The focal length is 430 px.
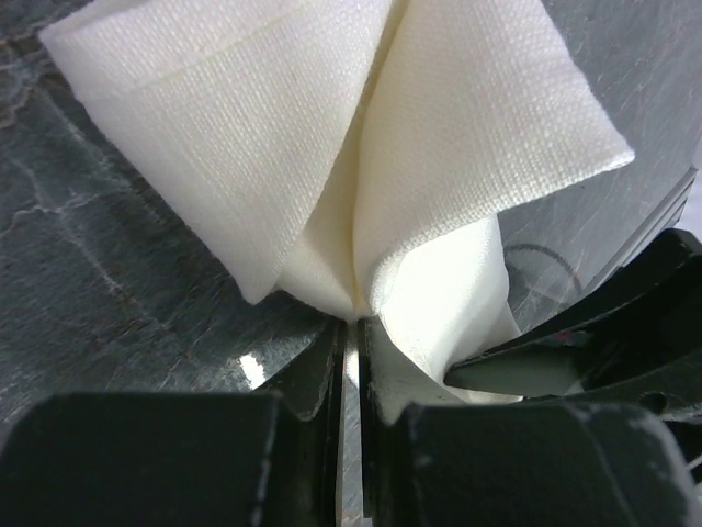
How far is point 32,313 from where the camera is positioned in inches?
3.36

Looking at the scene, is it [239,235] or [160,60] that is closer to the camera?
[160,60]

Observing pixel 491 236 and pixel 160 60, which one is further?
pixel 491 236

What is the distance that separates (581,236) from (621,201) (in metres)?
0.07

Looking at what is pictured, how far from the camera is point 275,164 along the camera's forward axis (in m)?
0.09

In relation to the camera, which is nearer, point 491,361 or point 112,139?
point 112,139

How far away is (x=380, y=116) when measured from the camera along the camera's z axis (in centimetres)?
10.8

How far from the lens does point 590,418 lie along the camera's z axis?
0.110ft

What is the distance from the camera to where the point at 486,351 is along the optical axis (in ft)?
0.68

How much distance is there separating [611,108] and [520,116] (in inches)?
8.39

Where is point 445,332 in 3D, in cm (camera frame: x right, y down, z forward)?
(3.9, 2.9, 19.0)

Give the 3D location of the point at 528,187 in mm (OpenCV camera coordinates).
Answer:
(36, -16, 90)

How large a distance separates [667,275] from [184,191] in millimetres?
183

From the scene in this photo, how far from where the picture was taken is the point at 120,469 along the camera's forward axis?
0.03 meters

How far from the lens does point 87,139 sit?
0.264 ft

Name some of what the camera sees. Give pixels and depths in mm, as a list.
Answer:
- napkin (329,165): 101 mm

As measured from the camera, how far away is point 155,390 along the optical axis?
0.11 metres

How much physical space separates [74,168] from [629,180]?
377mm
